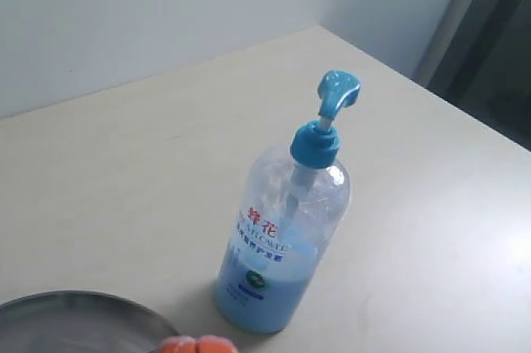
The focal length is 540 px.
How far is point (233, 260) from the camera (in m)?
0.495
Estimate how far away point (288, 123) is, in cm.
79.4
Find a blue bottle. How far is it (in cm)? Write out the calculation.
Location: (296, 197)
Opposite edges: (249, 177), (337, 221)
Apparent size = √((337 − 249)² + (221 − 177)²) = 98 px
Real size ≈ 8.0 cm
Depth = focal length × real size ÷ apparent size = 540 × 8.0 ÷ 98 = 44.1 cm
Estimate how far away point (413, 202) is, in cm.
71.6
